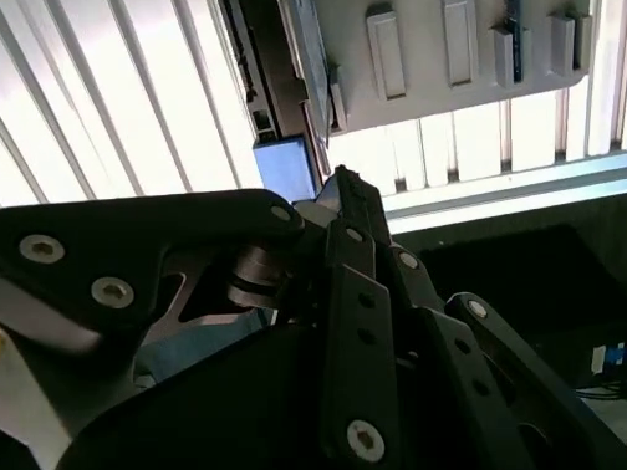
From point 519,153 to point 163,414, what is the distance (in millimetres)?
353

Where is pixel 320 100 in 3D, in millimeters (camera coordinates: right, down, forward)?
(3, -63, 232)

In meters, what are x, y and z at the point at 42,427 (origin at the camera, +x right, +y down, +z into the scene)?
(-0.039, 0.028, 0.070)

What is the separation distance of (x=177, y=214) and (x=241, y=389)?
0.040 metres

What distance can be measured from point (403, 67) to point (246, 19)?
171 millimetres

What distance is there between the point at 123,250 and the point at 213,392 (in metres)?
0.029

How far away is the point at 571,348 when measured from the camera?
107.2 centimetres

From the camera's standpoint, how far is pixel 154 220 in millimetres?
92

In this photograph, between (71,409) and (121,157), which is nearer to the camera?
(71,409)

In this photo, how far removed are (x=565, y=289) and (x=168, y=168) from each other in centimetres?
104.5

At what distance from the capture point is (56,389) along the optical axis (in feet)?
0.228

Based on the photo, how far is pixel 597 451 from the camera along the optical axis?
0.086 metres

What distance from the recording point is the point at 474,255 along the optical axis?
1.327 m

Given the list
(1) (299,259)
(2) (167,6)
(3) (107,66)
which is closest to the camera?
(1) (299,259)

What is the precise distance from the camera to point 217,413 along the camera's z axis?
67 mm

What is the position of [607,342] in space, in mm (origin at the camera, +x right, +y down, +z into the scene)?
(640, 234, 1058)

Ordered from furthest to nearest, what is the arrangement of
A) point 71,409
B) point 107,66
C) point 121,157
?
point 121,157, point 107,66, point 71,409

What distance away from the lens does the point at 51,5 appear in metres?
0.312

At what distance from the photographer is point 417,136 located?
0.356 metres

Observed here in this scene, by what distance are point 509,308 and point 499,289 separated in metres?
0.073

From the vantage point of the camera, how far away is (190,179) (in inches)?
14.90

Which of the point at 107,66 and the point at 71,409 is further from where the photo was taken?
the point at 107,66

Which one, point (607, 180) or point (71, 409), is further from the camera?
point (607, 180)
